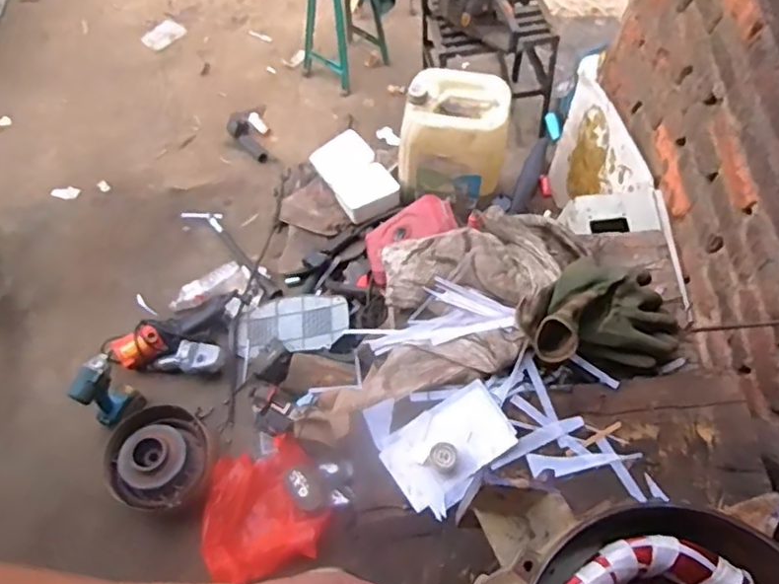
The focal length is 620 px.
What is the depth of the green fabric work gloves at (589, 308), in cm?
74.1
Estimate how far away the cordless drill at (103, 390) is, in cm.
155.8
